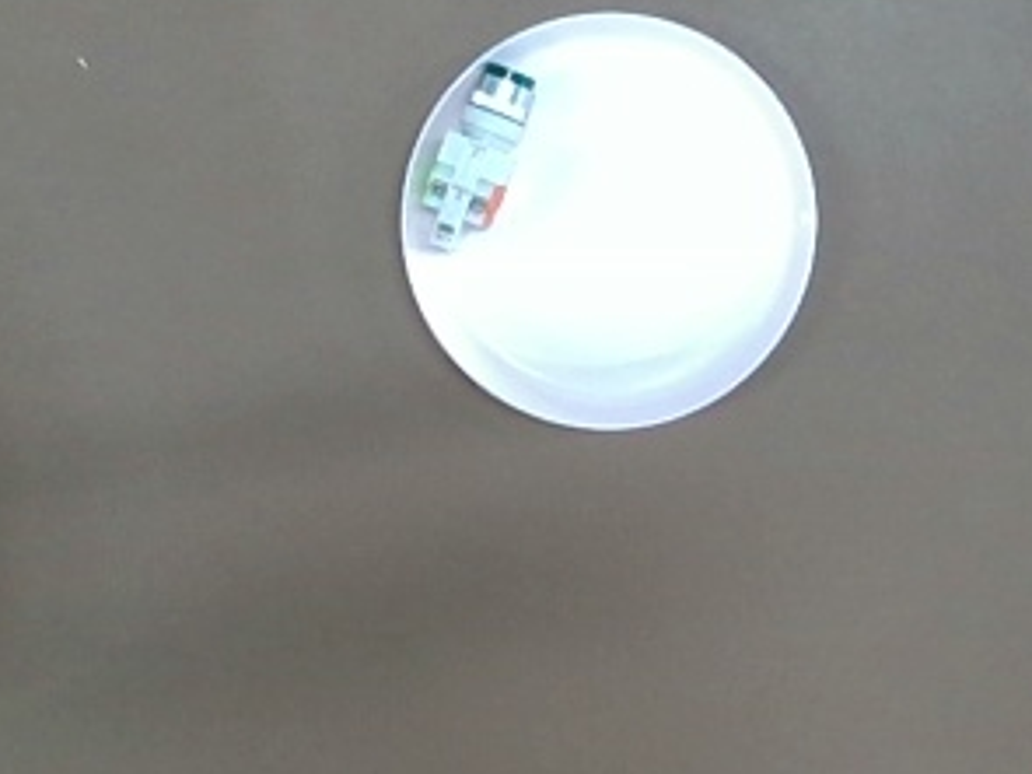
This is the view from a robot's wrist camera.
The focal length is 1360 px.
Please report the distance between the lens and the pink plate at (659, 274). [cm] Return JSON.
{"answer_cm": 61.5}
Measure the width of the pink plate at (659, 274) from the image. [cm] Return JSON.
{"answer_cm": 18.5}
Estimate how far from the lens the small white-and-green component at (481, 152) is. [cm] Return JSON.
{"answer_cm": 58.3}
